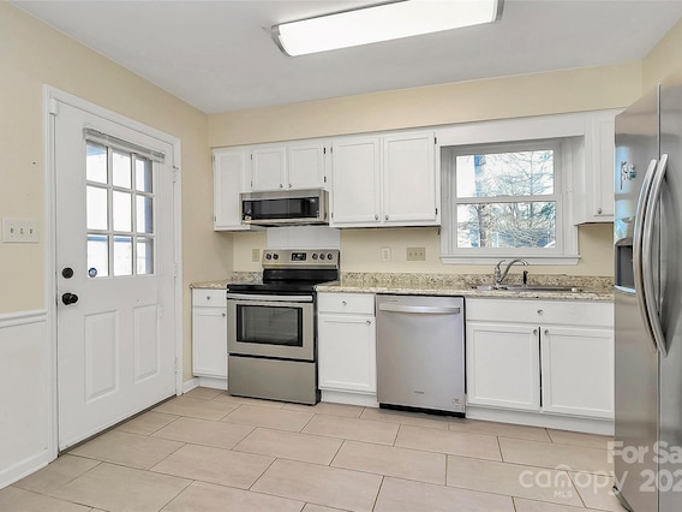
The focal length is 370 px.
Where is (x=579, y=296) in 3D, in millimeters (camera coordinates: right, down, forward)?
(1458, 246, 2223)

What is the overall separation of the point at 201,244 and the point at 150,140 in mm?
931

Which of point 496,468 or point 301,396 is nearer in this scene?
point 496,468

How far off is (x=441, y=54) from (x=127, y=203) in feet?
7.63

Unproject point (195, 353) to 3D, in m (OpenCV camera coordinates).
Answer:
(-1.23, 0.83, 3.14)

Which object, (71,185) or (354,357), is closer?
(71,185)

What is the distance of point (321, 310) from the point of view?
2790 millimetres

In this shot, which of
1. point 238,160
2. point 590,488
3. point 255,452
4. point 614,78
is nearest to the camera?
point 590,488

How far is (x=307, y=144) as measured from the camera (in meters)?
3.11

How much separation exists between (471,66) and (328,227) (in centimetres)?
166

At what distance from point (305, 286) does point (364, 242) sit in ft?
2.46

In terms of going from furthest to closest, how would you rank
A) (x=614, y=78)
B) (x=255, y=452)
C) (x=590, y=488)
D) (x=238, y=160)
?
1. (x=238, y=160)
2. (x=614, y=78)
3. (x=255, y=452)
4. (x=590, y=488)

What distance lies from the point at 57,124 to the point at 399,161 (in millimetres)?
2190

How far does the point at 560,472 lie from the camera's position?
1851 millimetres

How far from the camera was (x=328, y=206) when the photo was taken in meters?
3.07

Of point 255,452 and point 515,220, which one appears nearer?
point 255,452

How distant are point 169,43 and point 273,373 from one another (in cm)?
233

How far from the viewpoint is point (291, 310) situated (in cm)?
282

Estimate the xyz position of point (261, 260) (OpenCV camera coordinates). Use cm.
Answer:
(-77, 4, 358)

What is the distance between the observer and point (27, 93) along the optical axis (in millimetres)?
1932

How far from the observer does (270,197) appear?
123 inches

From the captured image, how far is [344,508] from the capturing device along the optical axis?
1.61m

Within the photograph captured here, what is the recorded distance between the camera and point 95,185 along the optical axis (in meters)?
2.30
